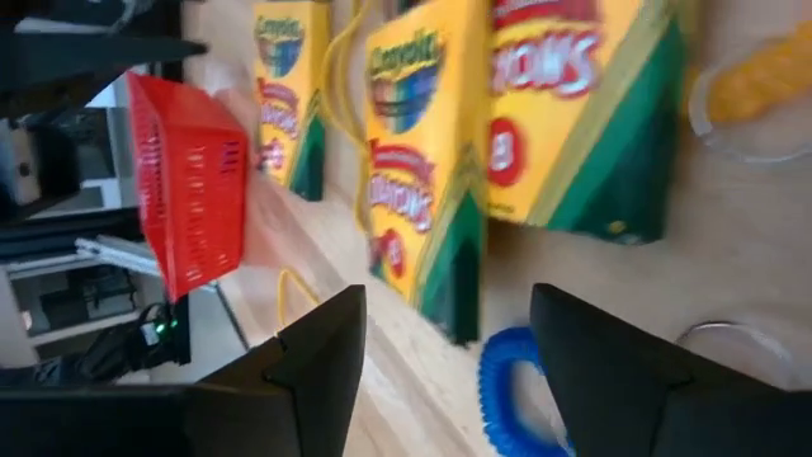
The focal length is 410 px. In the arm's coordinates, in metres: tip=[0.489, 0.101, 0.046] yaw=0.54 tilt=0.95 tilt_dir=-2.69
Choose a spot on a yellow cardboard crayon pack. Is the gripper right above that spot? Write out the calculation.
Yellow cardboard crayon pack: pixel (426, 50)
Going straight down, the gripper lands at: (534, 269)
Error right in the picture ≈ -0.024 m
Error up in the picture ≈ 0.065 m
Picture right, in the arm's axes = (cos(yaw), sin(yaw)) = (cos(0.54), sin(0.54)) = (0.858, 0.514)
Picture up, in the arm's axes = (-sin(yaw), cos(yaw)) = (-0.514, 0.858)
Move = error right · picture right + error up · picture up = -0.024 · (0.858, 0.514) + 0.065 · (-0.514, 0.858) = (-0.054, 0.043) m
New position = tip + move = (0.489, 0.101) + (-0.054, 0.043) = (0.435, 0.144) m
Distance to move = √((-0.054)² + 0.043²) = 0.069 m
Lined up (within 0.02 m)? 0.069 ≥ 0.02, so no
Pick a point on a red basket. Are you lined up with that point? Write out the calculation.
Red basket: pixel (190, 140)
Going straight down, the gripper lands at: (534, 269)
Error right in the picture ≈ -0.226 m
Error up in the picture ≈ 0.029 m
Picture right, in the arm's axes = (cos(yaw), sin(yaw)) = (cos(0.54), sin(0.54)) = (0.858, 0.514)
Picture up, in the arm's axes = (-sin(yaw), cos(yaw)) = (-0.514, 0.858)
Move = error right · picture right + error up · picture up = -0.226 · (0.858, 0.514) + 0.029 · (-0.514, 0.858) = (-0.209, -0.091) m
New position = tip + move = (0.489, 0.101) + (-0.209, -0.091) = (0.280, 0.010) m
Distance to move = √((-0.209)² + (-0.091)²) = 0.228 m
Lined up (within 0.02 m)? 0.228 ≥ 0.02, so no
